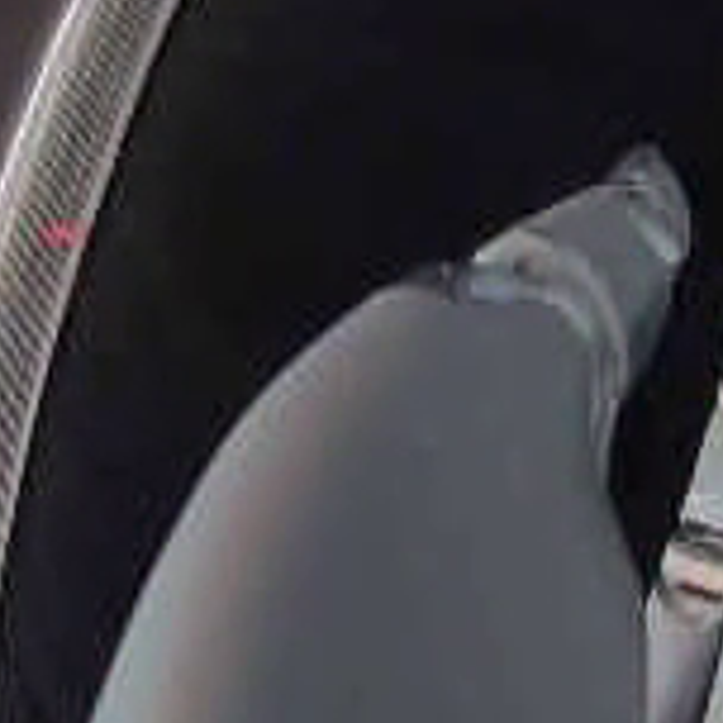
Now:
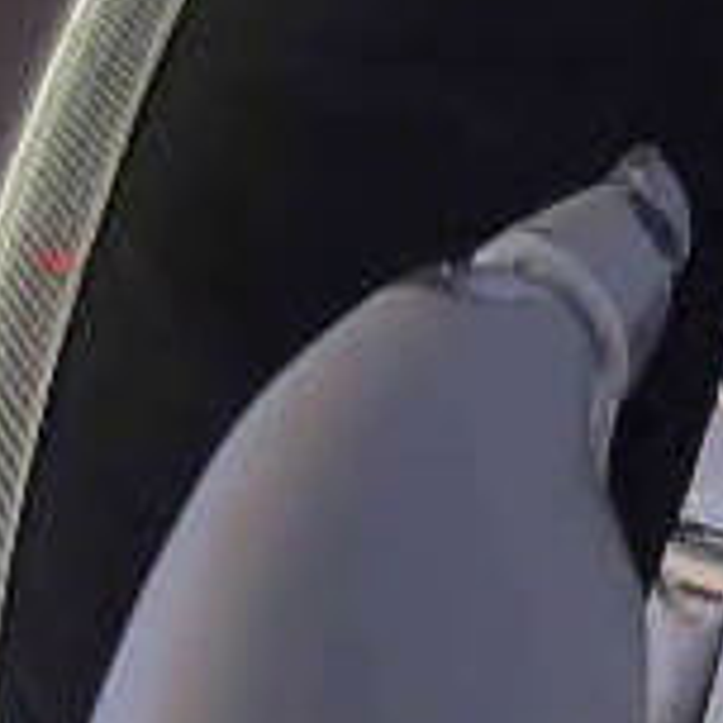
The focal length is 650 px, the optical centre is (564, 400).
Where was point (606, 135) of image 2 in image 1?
[605, 132]
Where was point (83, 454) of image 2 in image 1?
[82, 430]
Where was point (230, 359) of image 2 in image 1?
[231, 339]
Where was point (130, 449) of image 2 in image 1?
[130, 426]
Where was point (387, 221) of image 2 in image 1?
[389, 206]
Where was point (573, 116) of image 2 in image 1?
[575, 108]
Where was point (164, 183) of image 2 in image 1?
[166, 161]
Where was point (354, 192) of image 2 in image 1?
[356, 177]
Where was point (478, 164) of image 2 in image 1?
[480, 152]
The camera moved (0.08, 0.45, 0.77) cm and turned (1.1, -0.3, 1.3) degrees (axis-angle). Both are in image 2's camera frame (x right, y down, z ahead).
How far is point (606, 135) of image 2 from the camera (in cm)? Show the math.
Same point in image 1: (605, 132)
Lens distortion: too large to triangulate
Depth by eye ≈ 67.5 cm
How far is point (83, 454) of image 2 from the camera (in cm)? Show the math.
Same point in image 1: (82, 430)
Lens distortion: too large to triangulate
Depth by eye ≈ 93.4 cm
